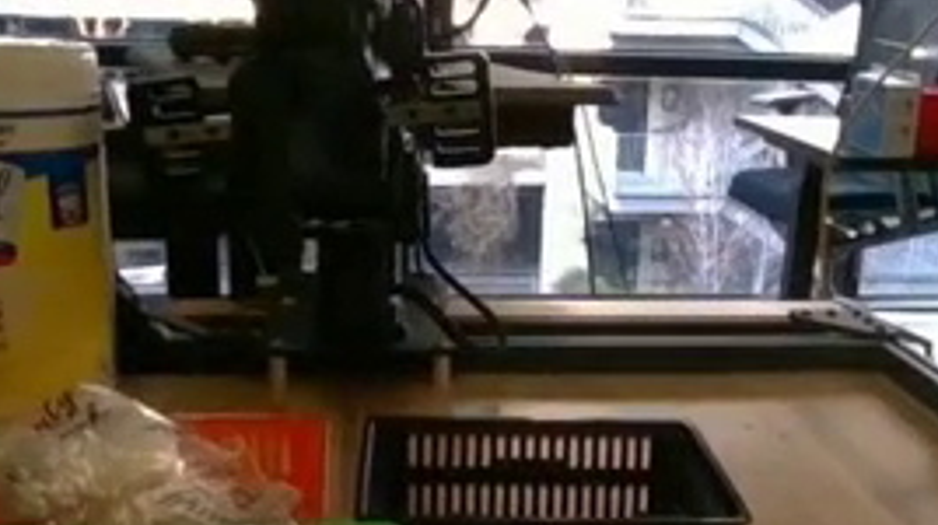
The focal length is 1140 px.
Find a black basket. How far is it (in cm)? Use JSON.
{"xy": [495, 484], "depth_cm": 53.9}
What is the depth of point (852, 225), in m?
3.358
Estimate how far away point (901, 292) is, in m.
3.819
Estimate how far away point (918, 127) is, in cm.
231.8
